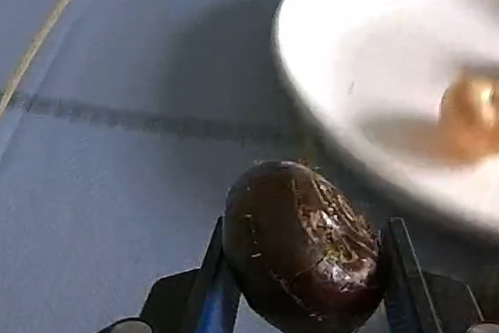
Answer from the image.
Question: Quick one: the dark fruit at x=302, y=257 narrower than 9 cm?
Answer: yes

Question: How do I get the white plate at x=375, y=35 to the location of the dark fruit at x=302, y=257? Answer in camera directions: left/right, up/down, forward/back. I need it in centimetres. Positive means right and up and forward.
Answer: -4.2, -7.0, -23.4

